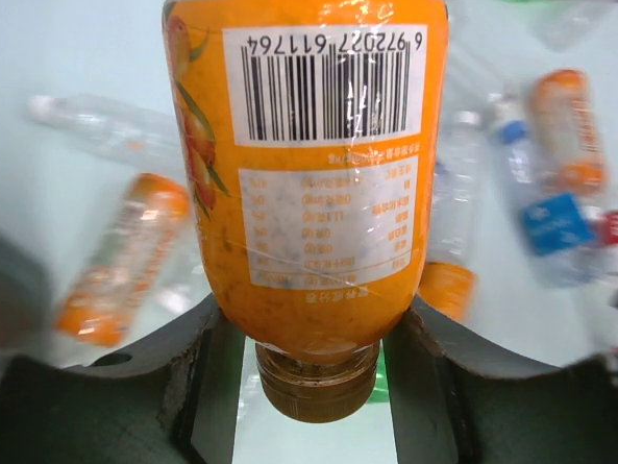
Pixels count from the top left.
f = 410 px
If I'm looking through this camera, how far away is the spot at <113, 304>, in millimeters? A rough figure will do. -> 376
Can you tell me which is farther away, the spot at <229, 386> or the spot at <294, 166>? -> spot at <229, 386>
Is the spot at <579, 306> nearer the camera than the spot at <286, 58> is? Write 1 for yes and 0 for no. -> 0
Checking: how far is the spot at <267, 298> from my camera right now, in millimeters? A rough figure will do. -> 89
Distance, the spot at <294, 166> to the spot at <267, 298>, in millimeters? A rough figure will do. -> 31
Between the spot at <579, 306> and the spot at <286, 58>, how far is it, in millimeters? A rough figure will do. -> 575
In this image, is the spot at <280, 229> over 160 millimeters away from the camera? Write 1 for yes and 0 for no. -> 0
